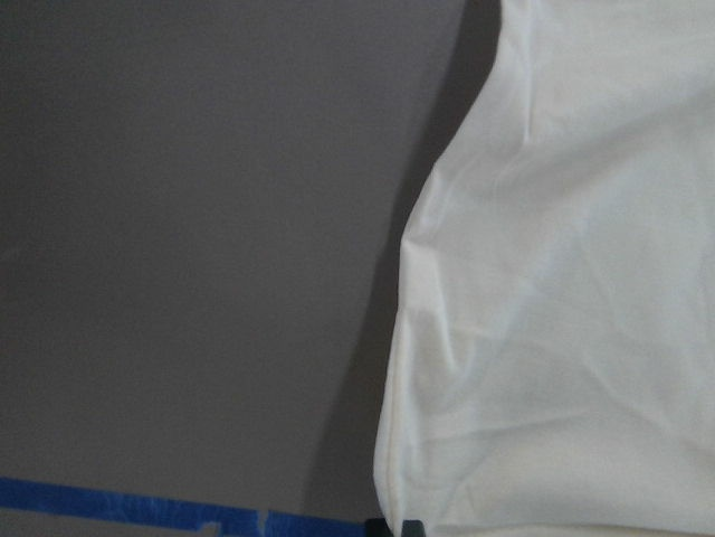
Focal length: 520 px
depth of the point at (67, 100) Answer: 15.9 cm
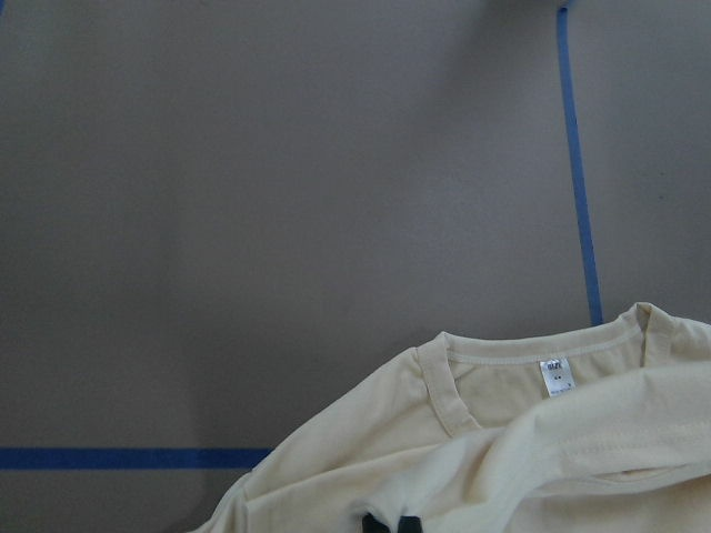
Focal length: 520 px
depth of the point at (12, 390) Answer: 25.8 cm
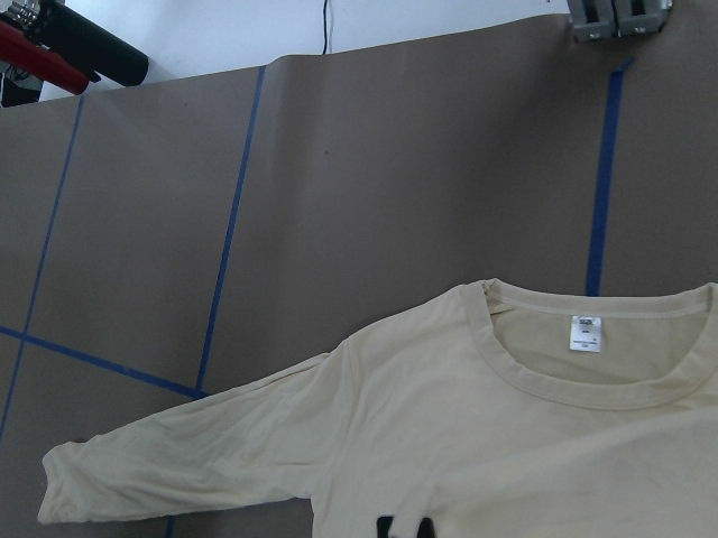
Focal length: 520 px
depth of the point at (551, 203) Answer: 42.4 cm
